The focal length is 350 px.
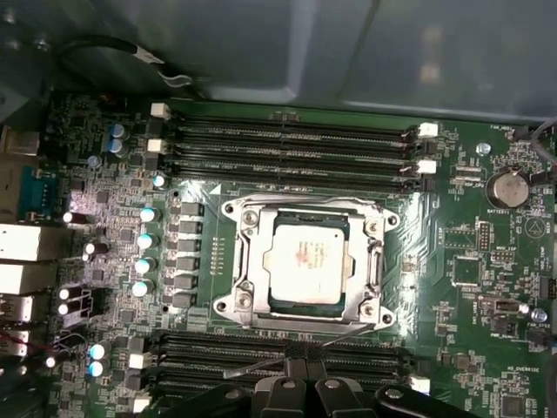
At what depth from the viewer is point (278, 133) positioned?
0.663ft

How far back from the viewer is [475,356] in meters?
0.195

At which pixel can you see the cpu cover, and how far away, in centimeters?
(248, 262), 19.3 centimeters

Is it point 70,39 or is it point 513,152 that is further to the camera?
point 513,152

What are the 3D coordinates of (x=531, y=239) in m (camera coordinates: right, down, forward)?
(0.149, 0.015, 0.199)

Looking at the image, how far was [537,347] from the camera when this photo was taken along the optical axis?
19.5 cm

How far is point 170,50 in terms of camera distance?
0.161m

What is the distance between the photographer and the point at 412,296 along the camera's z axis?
19.7 cm

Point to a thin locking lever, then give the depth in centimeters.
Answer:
(361, 333), 19.4 centimeters

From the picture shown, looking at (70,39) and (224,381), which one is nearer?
(70,39)

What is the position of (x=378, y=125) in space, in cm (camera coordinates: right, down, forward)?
(5.9, -5.2, 20.2)

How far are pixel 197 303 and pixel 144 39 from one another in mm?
137

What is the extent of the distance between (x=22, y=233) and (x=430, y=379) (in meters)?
0.231

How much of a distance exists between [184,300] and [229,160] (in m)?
0.082

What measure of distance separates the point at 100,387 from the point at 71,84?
0.566 ft

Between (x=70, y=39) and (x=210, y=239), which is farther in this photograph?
(x=210, y=239)

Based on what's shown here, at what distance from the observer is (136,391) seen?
0.181 m

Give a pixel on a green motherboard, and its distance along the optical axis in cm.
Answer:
(452, 288), 19.7 cm

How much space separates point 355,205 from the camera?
7.81 inches

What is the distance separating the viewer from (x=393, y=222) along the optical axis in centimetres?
20.1
